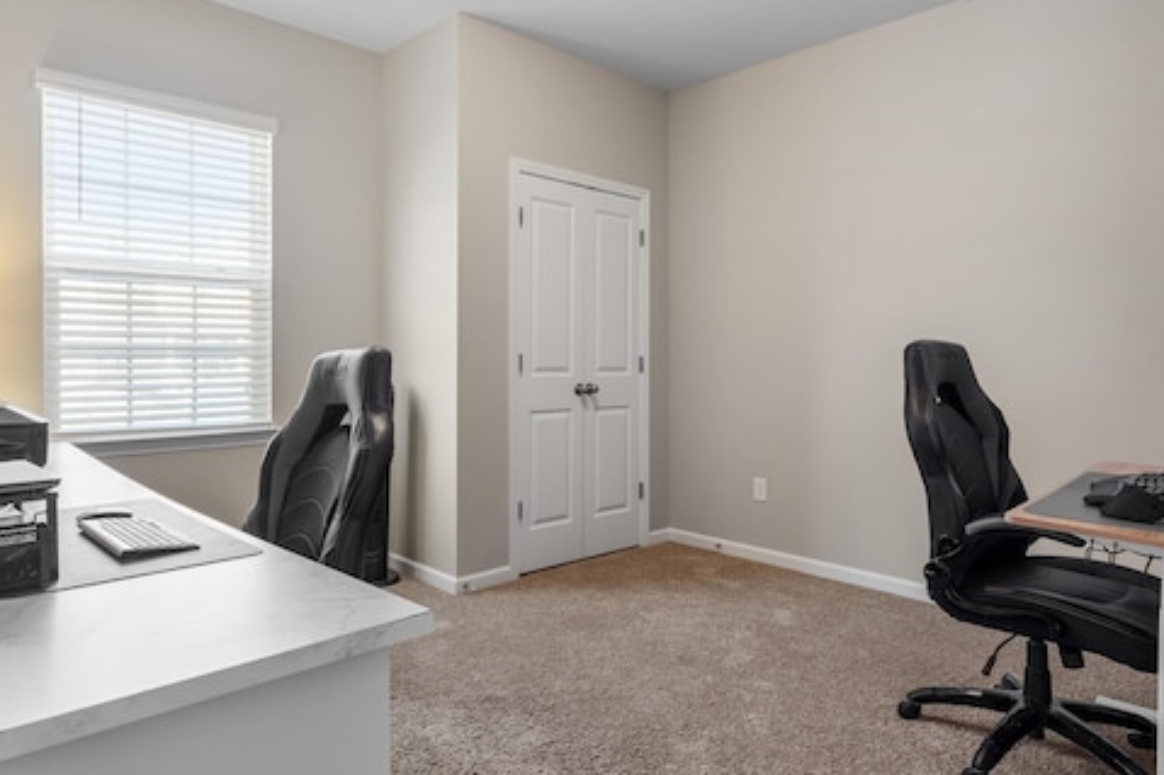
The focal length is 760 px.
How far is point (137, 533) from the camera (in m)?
1.451
